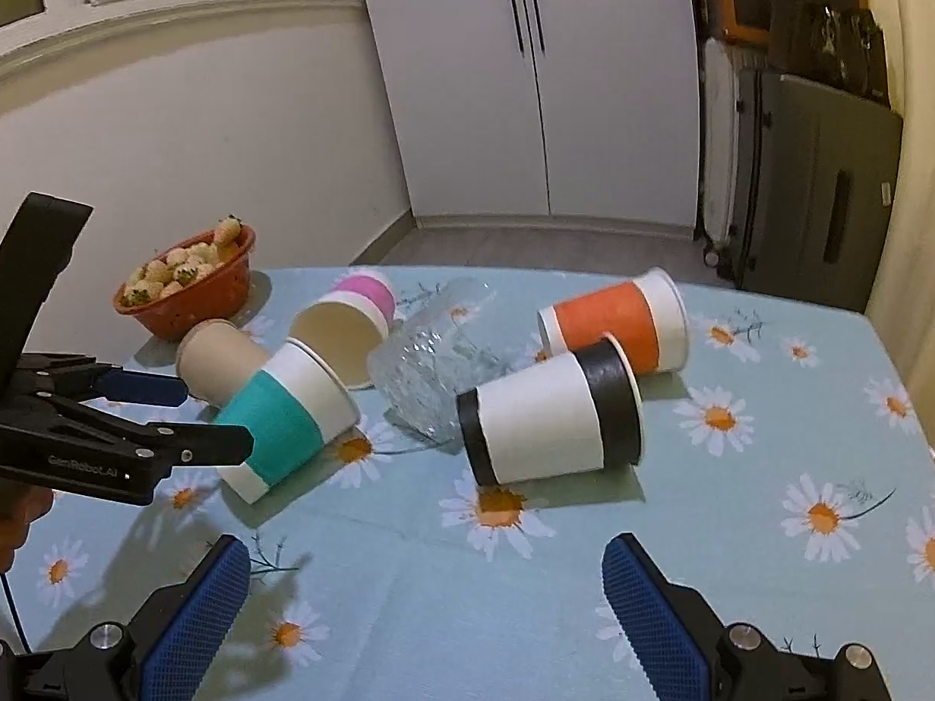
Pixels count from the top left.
Prompt: Suppose something hits the orange-banded paper cup at <641, 310> on the side next to the teal-banded cup at <295, 406>. Does the orange-banded paper cup at <641, 310> move left or right in the image?
Response: right

Prompt: If the orange-banded paper cup at <641, 310> were nudged away from the picture's centre line, which way would it travel, left or right?
Response: right

Prompt: A box must be placed so both the teal-banded cup at <295, 406> and the black-banded white paper cup at <570, 413> are to its left in the image. Which one should it sit just beside, the teal-banded cup at <295, 406> or the black-banded white paper cup at <570, 413>?
Response: the black-banded white paper cup

